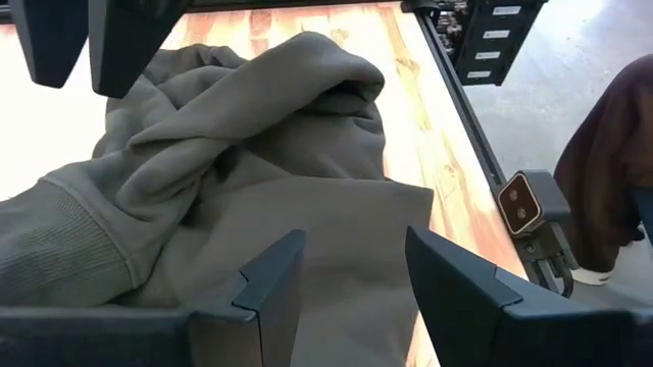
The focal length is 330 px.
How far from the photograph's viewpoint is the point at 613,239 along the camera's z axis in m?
0.72

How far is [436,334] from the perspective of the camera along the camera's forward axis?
3.35 inches

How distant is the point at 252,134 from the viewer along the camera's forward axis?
247mm

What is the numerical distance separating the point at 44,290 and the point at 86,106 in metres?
0.34

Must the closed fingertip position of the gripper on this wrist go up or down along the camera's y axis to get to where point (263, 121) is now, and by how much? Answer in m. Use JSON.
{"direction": "up", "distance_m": 0.067}

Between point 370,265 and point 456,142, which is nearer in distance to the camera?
point 370,265

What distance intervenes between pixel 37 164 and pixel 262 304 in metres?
0.45

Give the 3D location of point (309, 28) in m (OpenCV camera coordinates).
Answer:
(-0.032, -0.256, 0.532)

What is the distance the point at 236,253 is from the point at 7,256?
0.373 feet

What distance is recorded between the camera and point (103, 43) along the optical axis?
0.431 ft

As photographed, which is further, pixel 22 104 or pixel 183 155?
pixel 22 104

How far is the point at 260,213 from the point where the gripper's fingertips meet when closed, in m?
0.14

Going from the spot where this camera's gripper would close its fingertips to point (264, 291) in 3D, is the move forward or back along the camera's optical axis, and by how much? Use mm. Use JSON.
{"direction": "back", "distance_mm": 45}

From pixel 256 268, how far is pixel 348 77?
230 millimetres

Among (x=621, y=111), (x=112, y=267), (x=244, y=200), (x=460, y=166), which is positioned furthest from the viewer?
(x=621, y=111)

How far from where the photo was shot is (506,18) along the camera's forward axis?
591 mm

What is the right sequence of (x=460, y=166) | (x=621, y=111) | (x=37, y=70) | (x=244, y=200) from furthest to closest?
1. (x=621, y=111)
2. (x=460, y=166)
3. (x=244, y=200)
4. (x=37, y=70)

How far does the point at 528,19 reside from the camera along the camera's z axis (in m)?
0.59

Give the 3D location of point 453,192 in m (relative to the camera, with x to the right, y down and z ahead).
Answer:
(0.130, 0.006, 0.344)

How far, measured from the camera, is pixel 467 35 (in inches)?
24.28

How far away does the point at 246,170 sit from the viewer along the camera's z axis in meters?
0.25

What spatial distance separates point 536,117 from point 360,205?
155.8 cm

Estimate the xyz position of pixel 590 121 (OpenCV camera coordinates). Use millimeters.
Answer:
(537, -133, 672)

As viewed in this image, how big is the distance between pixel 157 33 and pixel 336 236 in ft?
0.53

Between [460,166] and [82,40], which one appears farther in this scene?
[460,166]

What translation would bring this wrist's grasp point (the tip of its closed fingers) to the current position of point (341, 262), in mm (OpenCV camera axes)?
(-2, 36, 128)

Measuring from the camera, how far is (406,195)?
0.27 metres
